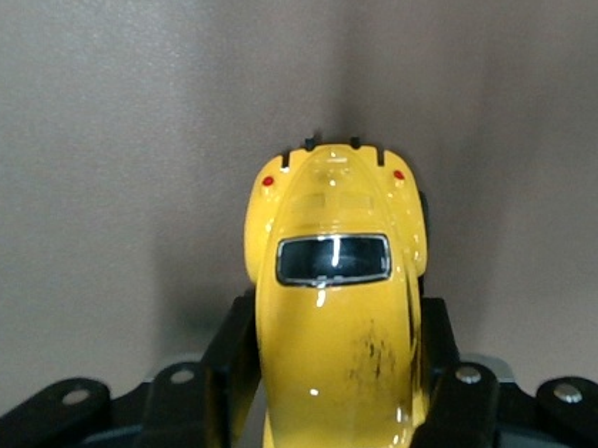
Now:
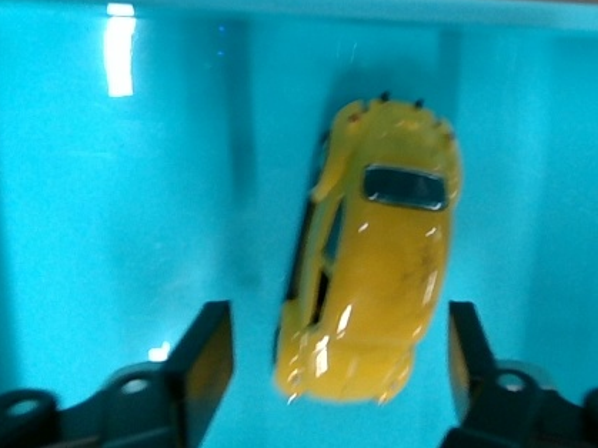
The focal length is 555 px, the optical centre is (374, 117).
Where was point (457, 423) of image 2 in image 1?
on the gripper
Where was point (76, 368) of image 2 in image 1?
out of view
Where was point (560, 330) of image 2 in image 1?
out of view
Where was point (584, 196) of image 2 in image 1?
out of view
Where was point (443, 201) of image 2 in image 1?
moved
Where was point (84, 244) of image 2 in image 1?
out of view
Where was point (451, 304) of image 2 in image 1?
on the gripper
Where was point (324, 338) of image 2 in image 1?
moved
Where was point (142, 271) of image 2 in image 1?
out of view
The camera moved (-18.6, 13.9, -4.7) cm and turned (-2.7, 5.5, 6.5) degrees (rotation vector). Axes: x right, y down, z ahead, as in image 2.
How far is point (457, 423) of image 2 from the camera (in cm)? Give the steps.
Match in image 1: it moves with the camera, so can't triangulate
Depth: about 9.3 cm
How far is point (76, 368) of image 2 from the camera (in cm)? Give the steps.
Match in image 1: out of view, so can't triangulate
Depth: about 18.2 cm
